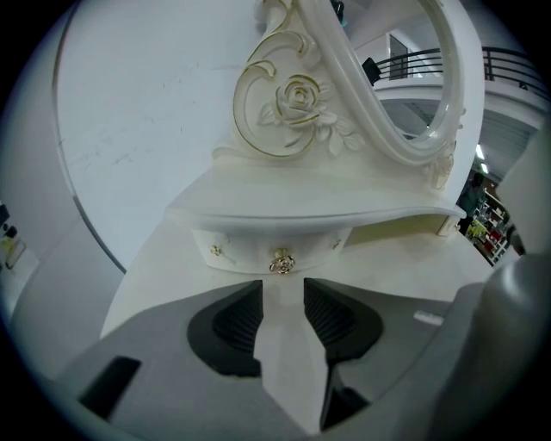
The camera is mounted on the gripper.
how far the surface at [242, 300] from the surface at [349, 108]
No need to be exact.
roughly 0.27 metres
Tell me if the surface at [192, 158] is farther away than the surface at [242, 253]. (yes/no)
yes
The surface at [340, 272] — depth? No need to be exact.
The surface at [340, 272] sits about 0.16 metres away.
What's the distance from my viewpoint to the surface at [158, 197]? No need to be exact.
The depth is 0.24 metres.
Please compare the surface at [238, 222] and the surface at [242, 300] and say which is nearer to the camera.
The surface at [242, 300] is closer to the camera.
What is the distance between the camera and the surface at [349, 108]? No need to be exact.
Around 0.15 metres.
